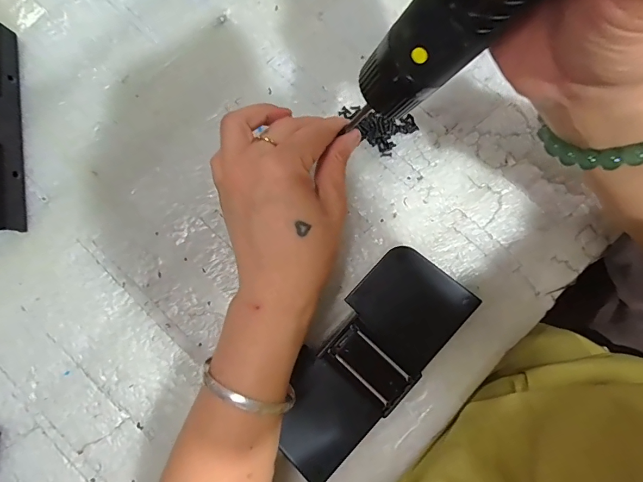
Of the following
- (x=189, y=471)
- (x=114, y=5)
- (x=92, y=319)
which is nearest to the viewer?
(x=189, y=471)

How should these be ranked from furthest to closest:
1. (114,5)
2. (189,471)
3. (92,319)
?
(114,5), (92,319), (189,471)

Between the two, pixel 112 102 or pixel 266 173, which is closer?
pixel 266 173

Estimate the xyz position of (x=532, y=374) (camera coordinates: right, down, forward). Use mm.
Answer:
(160, 102, 304)

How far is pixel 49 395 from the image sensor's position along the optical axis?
0.977 feet

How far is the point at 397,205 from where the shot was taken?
30.9cm

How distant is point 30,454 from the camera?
0.951ft

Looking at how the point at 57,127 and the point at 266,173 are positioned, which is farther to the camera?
the point at 57,127

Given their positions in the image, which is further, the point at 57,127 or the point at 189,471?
the point at 57,127

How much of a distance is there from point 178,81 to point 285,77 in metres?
0.09

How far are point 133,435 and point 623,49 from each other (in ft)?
1.13

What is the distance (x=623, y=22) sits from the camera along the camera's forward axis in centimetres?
11.7

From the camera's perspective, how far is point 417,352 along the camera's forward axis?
0.884 ft

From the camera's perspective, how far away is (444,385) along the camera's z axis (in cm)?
28.9

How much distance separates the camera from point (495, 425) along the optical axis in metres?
0.25

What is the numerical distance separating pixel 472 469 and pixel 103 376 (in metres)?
0.26

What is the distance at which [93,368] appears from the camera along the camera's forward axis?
299mm

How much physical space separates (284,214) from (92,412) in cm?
21.8

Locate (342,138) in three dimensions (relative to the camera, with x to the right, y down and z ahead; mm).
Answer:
(13, -63, 249)

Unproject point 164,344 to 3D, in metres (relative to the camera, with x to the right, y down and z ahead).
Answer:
(-0.116, 0.077, 0.299)

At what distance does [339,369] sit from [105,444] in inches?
7.05

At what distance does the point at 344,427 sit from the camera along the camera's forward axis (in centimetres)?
26.7
